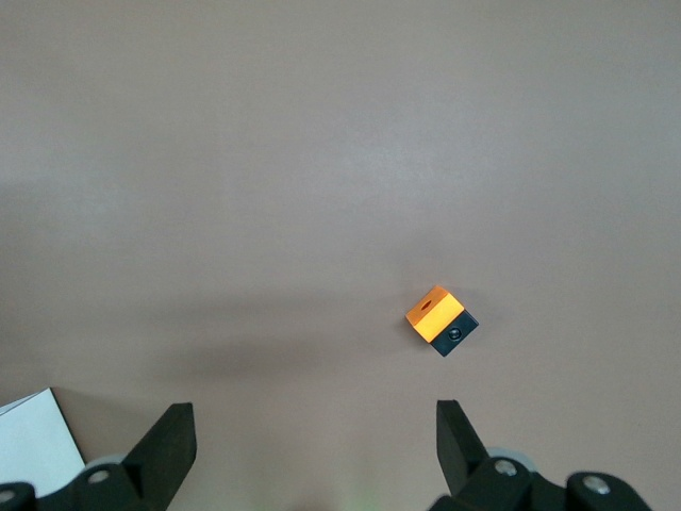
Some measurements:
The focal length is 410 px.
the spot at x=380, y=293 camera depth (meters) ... 0.659
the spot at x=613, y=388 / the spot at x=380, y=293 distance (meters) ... 0.424
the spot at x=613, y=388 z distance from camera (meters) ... 0.681
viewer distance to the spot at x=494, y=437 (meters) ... 0.686
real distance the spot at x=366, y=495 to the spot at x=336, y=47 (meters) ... 0.728
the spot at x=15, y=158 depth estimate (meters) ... 0.628
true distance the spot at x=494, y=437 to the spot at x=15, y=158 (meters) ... 0.886
